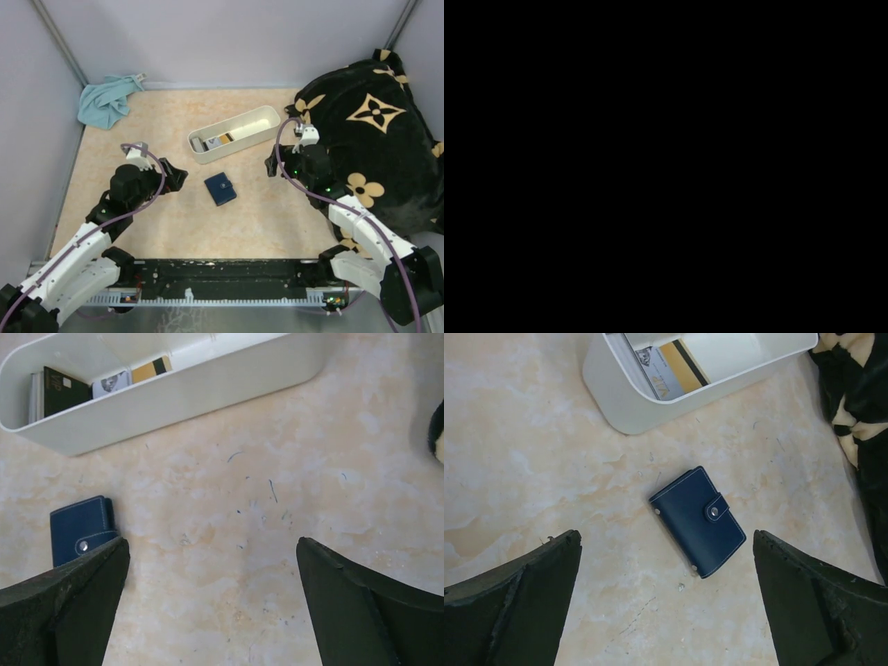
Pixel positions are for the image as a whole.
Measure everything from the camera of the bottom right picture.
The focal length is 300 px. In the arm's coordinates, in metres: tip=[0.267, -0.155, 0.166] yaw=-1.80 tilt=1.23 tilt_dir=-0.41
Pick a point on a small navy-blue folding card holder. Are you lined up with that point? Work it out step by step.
Small navy-blue folding card holder: at (698, 521)
Going straight down, the gripper lands at: (590, 565)
Error right in the picture ≈ 0.108 m
Error up in the picture ≈ 0.051 m
Picture right, in the arm's axes = (cos(yaw), sin(yaw)) = (cos(-1.80), sin(-1.80)) = (-0.227, -0.974)
Picture up, in the arm's axes = (-sin(yaw), cos(yaw)) = (0.974, -0.227)
Move = error right · picture right + error up · picture up = 0.108 · (-0.227, -0.974) + 0.051 · (0.974, -0.227) = (0.025, -0.117) m
Target = tip + move = (0.267, -0.155) + (0.025, -0.117) = (0.292, -0.272) m
Distance to move = √(0.025² + (-0.117)²) = 0.120 m
Lined up (within 0.02 m)? 0.120 ≥ 0.02, so no
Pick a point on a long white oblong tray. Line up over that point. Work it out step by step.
Long white oblong tray: at (630, 402)
Going straight down, the gripper lands at: (590, 565)
Error right in the picture ≈ 0.008 m
Error up in the picture ≈ 0.136 m
Picture right, in the arm's axes = (cos(yaw), sin(yaw)) = (cos(-1.80), sin(-1.80)) = (-0.227, -0.974)
Picture up, in the arm's axes = (-sin(yaw), cos(yaw)) = (0.974, -0.227)
Move = error right · picture right + error up · picture up = 0.008 · (-0.227, -0.974) + 0.136 · (0.974, -0.227) = (0.131, -0.039) m
Target = tip + move = (0.267, -0.155) + (0.131, -0.039) = (0.398, -0.194) m
Distance to move = √(0.131² + (-0.039)²) = 0.137 m
Already lined up (within 0.02 m)? 0.137 ≥ 0.02, so no
